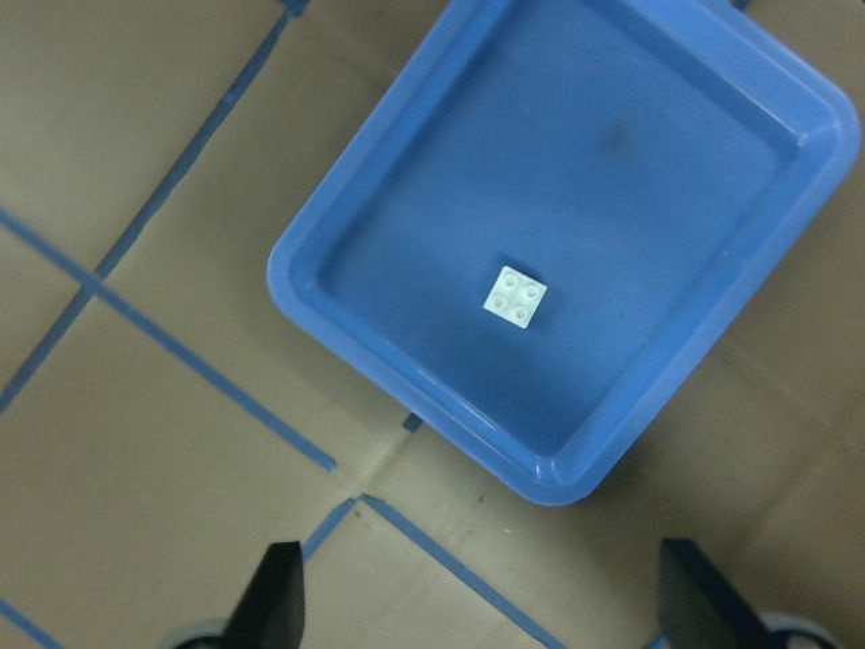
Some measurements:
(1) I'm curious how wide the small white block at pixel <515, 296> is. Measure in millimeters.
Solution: Maybe 32 millimeters.
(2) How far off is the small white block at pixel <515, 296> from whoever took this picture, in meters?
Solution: Maybe 0.417 meters.
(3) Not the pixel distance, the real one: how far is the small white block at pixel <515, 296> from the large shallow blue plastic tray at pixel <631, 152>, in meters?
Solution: Best guess: 0.129 meters.
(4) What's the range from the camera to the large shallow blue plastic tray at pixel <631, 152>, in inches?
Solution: 16.9 inches.
